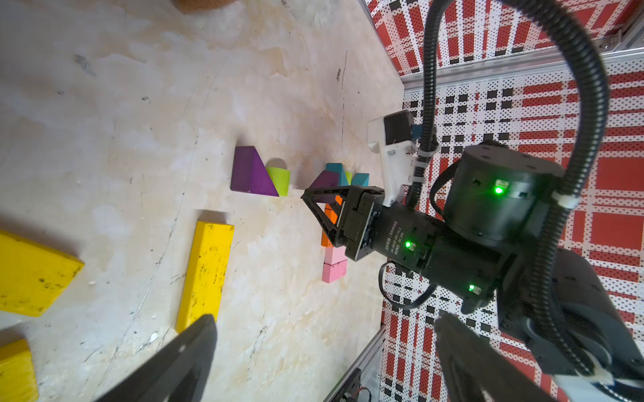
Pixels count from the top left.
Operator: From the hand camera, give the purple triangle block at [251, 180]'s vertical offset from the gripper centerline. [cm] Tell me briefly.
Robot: Should be 0.6 centimetres up.
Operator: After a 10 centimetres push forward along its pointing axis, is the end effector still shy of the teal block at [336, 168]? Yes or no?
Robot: Yes.
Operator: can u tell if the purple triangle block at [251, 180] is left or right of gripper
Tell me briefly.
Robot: Left.
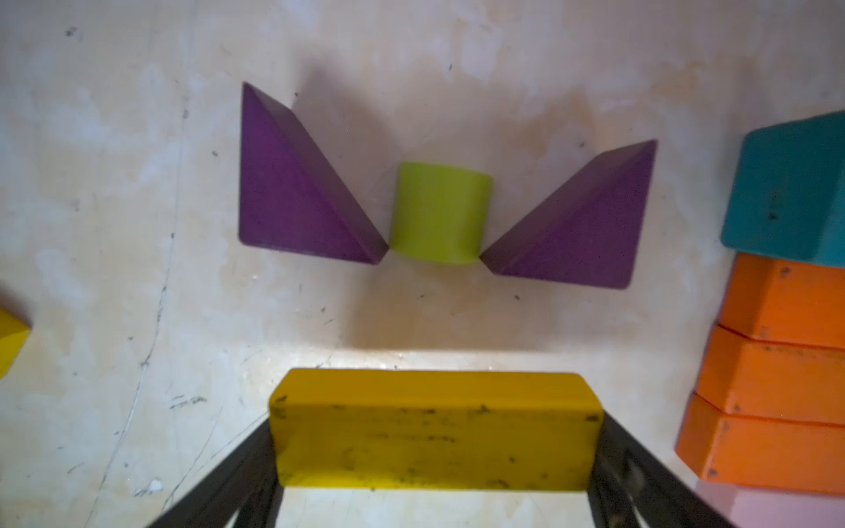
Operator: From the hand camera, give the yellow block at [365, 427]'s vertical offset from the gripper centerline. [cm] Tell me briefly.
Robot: Should be 1.3 centimetres up.
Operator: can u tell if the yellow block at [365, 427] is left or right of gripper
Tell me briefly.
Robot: Left.
